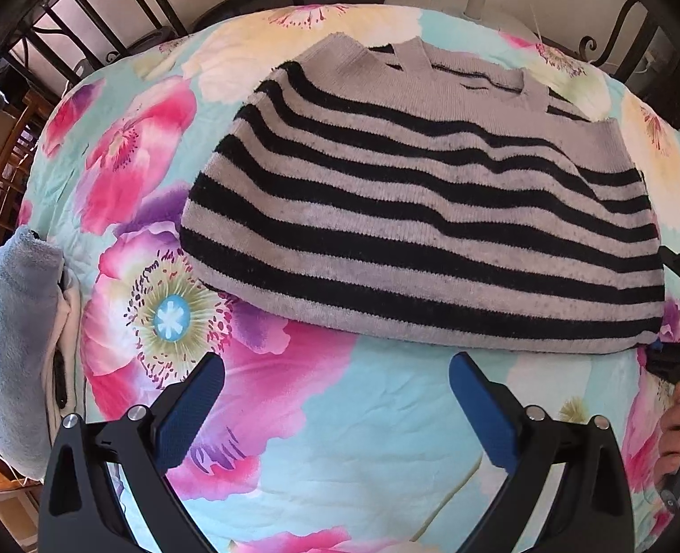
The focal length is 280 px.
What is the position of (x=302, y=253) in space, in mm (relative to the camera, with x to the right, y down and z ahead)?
(-21, -13, 156)

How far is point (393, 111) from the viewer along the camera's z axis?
0.175 m

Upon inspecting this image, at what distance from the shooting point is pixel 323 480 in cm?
14.2

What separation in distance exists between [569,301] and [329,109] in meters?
0.217

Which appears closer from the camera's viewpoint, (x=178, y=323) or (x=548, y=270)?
(x=548, y=270)

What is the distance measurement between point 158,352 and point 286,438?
11.4 centimetres

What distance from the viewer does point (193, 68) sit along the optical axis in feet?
0.674

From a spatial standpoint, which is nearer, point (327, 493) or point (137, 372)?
point (327, 493)

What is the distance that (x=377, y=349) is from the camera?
0.528 feet

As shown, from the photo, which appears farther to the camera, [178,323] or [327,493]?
[178,323]

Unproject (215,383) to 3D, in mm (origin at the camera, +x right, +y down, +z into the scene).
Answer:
(-51, 44, 99)

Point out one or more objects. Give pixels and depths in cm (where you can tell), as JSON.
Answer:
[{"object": "pale blue towel", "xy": [17, 343]}, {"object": "bed", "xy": [339, 454], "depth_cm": 14.7}]

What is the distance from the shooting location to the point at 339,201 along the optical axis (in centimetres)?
15.9

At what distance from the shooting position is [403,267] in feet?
0.483

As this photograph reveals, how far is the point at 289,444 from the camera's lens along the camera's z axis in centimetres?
15.0

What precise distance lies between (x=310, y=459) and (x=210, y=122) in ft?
0.909

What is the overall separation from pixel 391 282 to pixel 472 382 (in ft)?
0.233

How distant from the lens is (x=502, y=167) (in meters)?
0.152
